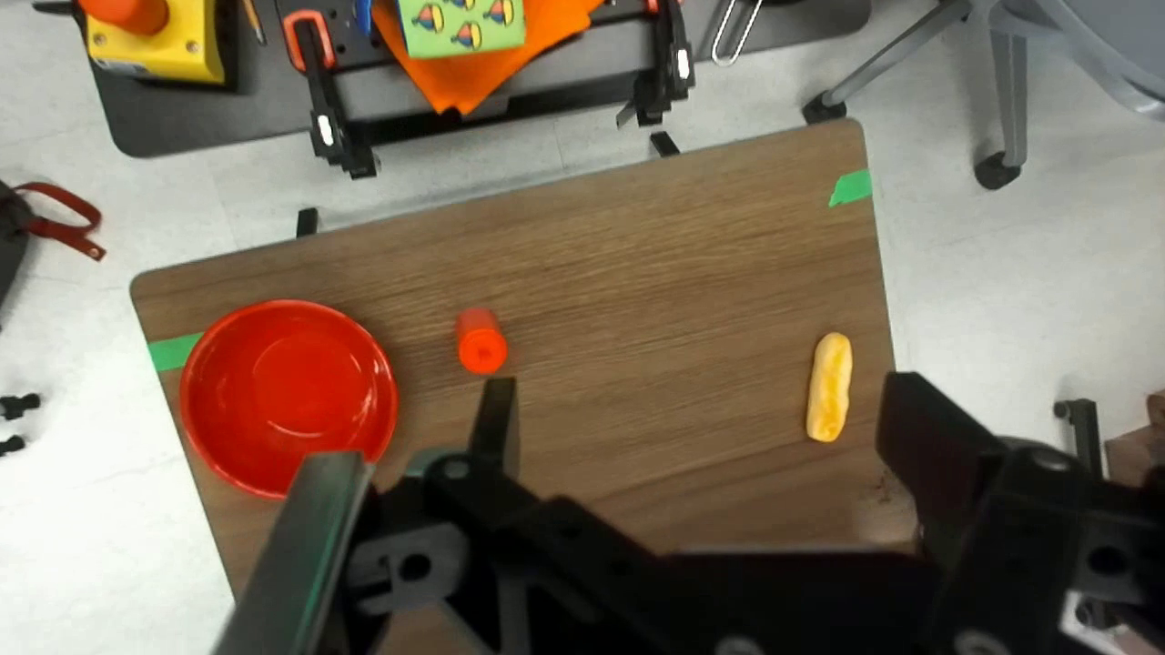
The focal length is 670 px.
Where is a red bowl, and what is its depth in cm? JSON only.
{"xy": [288, 385], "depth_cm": 55.4}
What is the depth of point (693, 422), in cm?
61.3
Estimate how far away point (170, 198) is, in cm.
116.1
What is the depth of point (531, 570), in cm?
8.9
